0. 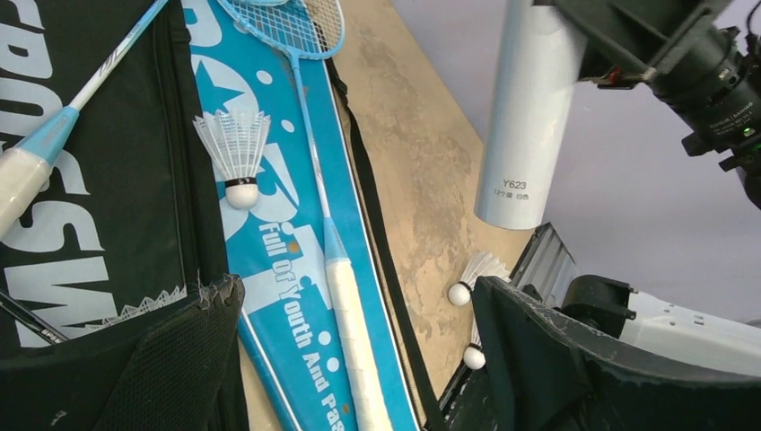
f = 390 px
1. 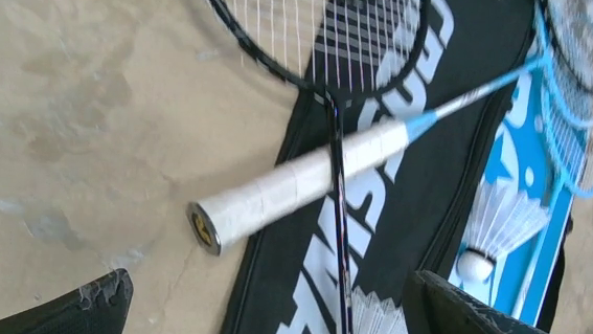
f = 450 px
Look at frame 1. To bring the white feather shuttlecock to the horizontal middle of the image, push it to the left.
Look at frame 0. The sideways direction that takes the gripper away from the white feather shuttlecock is right.
